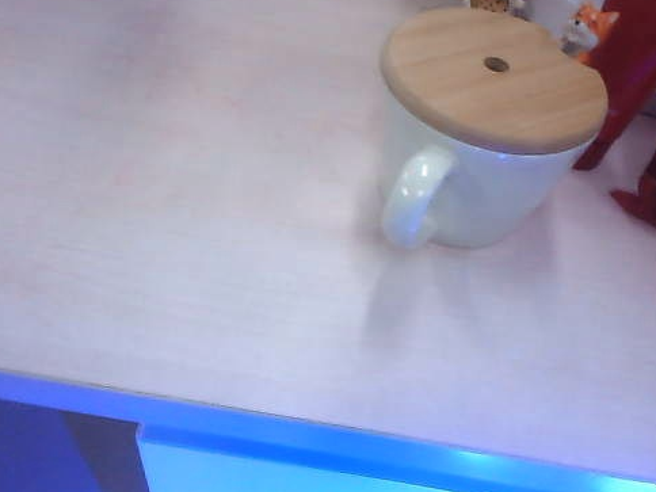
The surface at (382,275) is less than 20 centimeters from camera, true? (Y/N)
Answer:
N
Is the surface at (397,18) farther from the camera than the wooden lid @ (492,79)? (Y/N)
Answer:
Y
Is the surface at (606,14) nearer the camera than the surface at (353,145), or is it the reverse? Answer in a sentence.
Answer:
Of the surface at (353,145) and the surface at (606,14), the one nearer the lens is the surface at (606,14).
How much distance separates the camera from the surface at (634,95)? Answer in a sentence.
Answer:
The surface at (634,95) sits 33.0 centimeters from the camera.
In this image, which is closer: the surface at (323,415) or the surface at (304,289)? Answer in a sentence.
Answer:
Depth-wise, of the surface at (323,415) and the surface at (304,289), the nearer is the surface at (323,415).
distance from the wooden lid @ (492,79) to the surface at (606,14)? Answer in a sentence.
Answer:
The direct distance between the wooden lid @ (492,79) and the surface at (606,14) works out to 7.2 centimeters.
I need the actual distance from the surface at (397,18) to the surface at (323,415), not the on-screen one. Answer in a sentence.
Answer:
In the real scene, the surface at (397,18) and the surface at (323,415) are separated by 32.5 centimeters, point to point.
